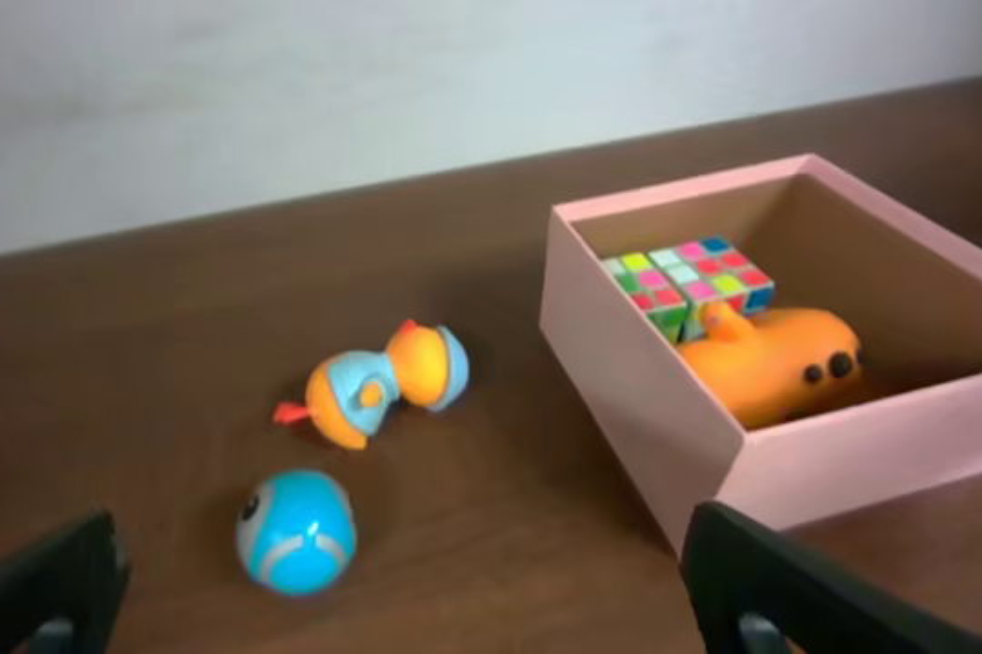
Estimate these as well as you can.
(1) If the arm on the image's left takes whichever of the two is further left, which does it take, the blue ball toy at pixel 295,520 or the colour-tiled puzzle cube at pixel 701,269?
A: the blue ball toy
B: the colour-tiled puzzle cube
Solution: A: the blue ball toy
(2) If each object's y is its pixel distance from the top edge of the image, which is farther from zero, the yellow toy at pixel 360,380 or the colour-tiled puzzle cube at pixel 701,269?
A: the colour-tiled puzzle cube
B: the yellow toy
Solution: B: the yellow toy
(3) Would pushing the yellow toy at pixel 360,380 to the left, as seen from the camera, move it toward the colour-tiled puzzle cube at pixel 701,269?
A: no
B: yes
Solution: A: no
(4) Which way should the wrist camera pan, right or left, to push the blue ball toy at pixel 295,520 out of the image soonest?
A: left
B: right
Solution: B: right
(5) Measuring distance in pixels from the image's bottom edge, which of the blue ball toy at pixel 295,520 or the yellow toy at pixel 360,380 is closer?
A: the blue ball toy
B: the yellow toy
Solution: A: the blue ball toy
